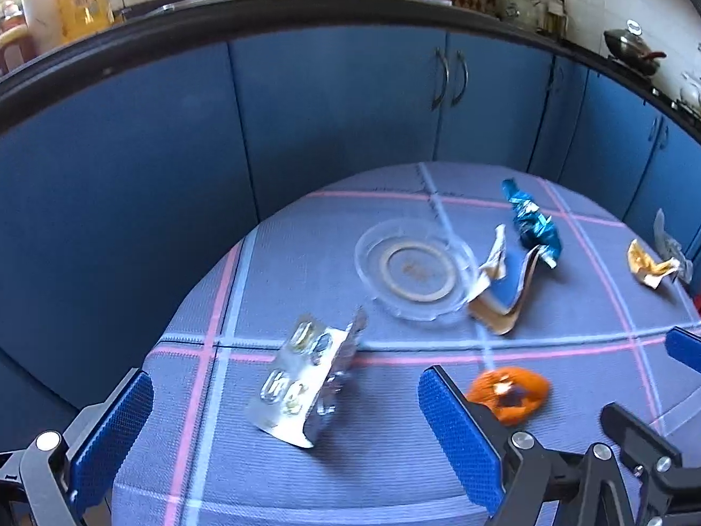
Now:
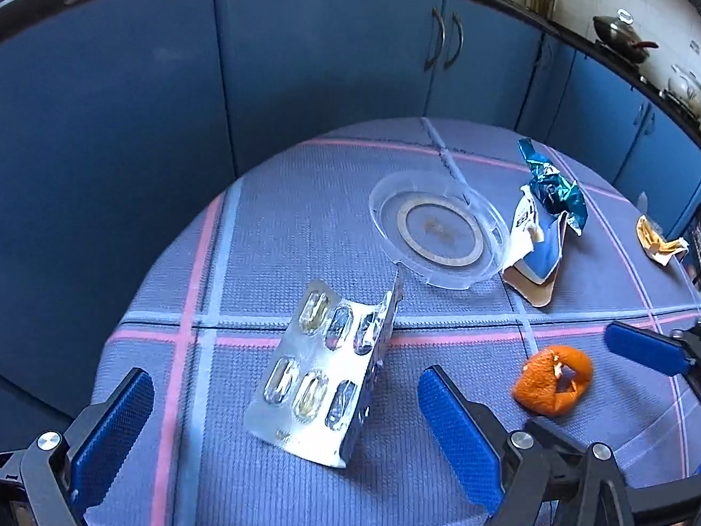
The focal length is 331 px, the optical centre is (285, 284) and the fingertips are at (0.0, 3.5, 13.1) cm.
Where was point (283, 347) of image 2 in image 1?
[277, 362]
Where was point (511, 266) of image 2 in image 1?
[474, 299]
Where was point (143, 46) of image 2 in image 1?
[170, 105]
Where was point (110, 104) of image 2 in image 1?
[145, 156]
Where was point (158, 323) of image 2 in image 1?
[187, 342]
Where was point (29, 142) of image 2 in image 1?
[75, 187]
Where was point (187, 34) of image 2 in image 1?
[208, 95]
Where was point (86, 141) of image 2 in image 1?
[125, 187]
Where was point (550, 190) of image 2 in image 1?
[525, 228]
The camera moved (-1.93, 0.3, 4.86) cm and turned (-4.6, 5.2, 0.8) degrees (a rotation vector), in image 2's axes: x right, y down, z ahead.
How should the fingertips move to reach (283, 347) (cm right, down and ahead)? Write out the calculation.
Match in image 1: (277, 362)
Lens distortion: small
Corrected for the turn = (277, 362) rotated by (4.6, -5.2, -0.8) degrees = (248, 335)
Disparity in x = 248 - 283 = -35 px
Pixels from centre = 248 - 285 = -37 px
Depth = (focal length · move right - pixels from centre · move ahead) / disparity = (331 · (-1.93) - (-37) · 4.86) / (-35) = (-638.83 - (-179.82)) / (-35) = -459.01 / (-35) = 13.1 cm
Right of the camera = (x - centre x) · depth / focal length = (283 - 285) · 13.1 / 331 = -0.1 cm
Down from the camera = (y - centre y) · depth / focal length = (347 - 284) · 13.1 / 331 = 2.5 cm
From the fingertips = (right, down, depth) - fingertips = (-0.1, 2.5, 13.1) - (0.0, 3.5, 13.1) = (-0.1, -1.0, 0.0) cm
If I closed now, would that point be between the fingertips? yes
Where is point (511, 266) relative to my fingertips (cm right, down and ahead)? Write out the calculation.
Match in image 1: (474, 299)
Lens distortion: too large to triangulate
Depth ≈ 15.6 cm
Right of the camera ≈ 12.9 cm
Down from the camera ≈ -1.0 cm
From the fingertips = (right, down, depth) - fingertips = (12.9, -1.0, 15.6) - (0.0, 3.5, 13.1) = (12.9, -4.5, 2.5) cm
If I closed now, would that point be between the fingertips? no
